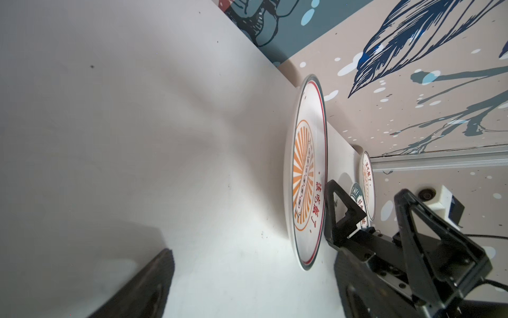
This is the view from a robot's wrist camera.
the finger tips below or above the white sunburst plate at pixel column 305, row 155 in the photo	Below.
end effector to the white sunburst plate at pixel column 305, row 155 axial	133 mm.
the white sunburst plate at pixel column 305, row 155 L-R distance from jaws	Right by 67 mm.
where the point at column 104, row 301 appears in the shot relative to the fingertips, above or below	Below.
